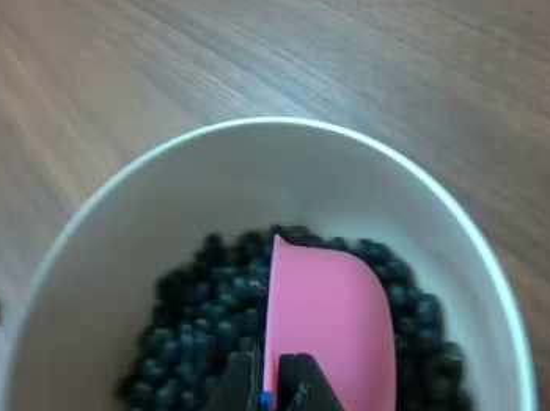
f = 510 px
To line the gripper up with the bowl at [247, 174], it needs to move 1.2 cm to the left.
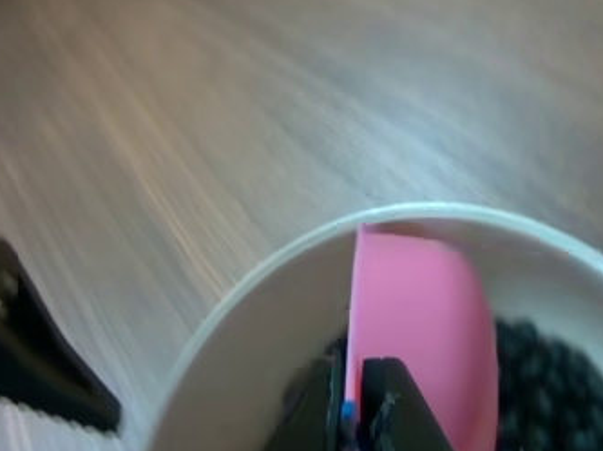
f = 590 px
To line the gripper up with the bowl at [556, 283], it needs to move 5.8 cm to the right.
